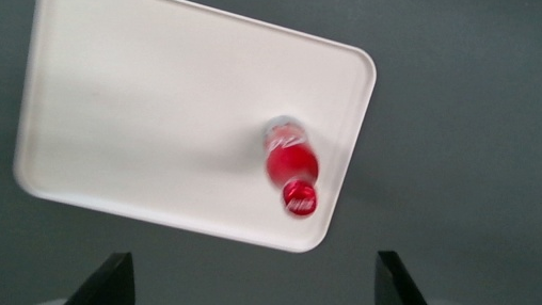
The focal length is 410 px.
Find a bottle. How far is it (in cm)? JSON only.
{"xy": [290, 157], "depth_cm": 39.5}
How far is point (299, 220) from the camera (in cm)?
52.0
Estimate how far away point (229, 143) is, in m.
0.49
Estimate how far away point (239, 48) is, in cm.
46.3
